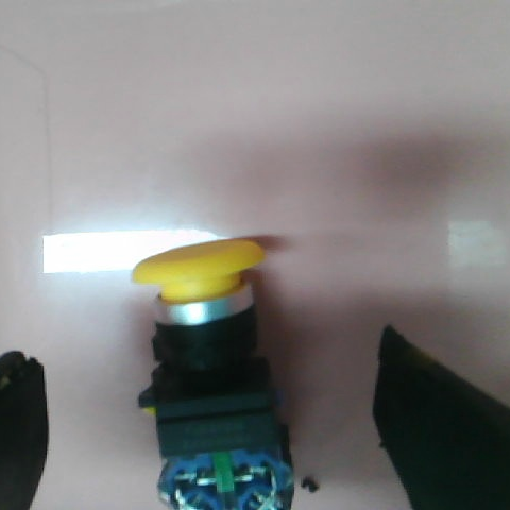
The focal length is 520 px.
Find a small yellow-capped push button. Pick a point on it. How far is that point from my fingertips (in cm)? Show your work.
Where the fingertips would meet: at (209, 386), depth ≈ 11.7 cm
Small yellow-capped push button: at (191, 273), depth ≈ 13.9 cm
Ahead = object depth − fingertip depth = 13.9 − 11.7 = 2.2 cm
Right of the fingertips ≈ -0.4 cm
Down from the fingertips ≈ -2.4 cm
Straight-line distance = √(ahead² + right² + down²) = √(2.2² + (-0.4)² + (-2.4)²) = 3.3 cm
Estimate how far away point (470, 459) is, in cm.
8.0
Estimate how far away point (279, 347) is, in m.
0.171
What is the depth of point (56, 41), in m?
0.176
